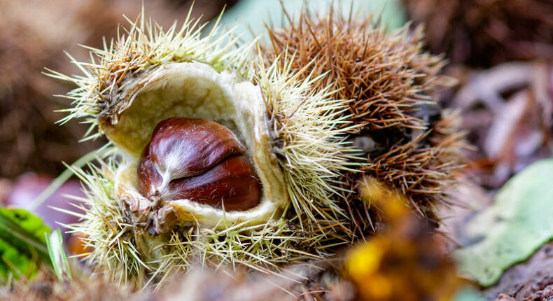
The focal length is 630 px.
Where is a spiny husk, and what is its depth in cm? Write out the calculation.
Pixel: (290, 146)
Edges: (65, 119), (342, 188)
Size in the image = sqrt((342 - 65)^2 + (188 - 119)^2) = 285 px
Physical size ≈ 6.8 cm
Distance = focal length * physical size / size in the image = 630 * 6.8 / 285 = 15.0 cm
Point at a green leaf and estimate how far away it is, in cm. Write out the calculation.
Pixel: (58, 255)
Edges: (52, 232), (65, 280)
Size in the image = sqrt((65 - 52)^2 + (280 - 232)^2) = 50 px
Physical size ≈ 1.3 cm
Distance = focal length * physical size / size in the image = 630 * 1.3 / 50 = 16.4 cm
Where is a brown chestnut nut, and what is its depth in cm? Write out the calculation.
Pixel: (197, 165)
Edges: (144, 150), (259, 186)
Size in the image = sqrt((259 - 144)^2 + (186 - 150)^2) = 121 px
Physical size ≈ 2.8 cm
Distance = focal length * physical size / size in the image = 630 * 2.8 / 121 = 14.6 cm
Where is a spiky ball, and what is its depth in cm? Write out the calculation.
Pixel: (379, 102)
Edges: (308, 14), (444, 201)
Size in the image = sqrt((444 - 308)^2 + (201 - 14)^2) = 231 px
Physical size ≈ 6.1 cm
Distance = focal length * physical size / size in the image = 630 * 6.1 / 231 = 16.6 cm
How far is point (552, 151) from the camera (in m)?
0.22
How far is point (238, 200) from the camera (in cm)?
15.1
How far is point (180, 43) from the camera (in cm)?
15.6
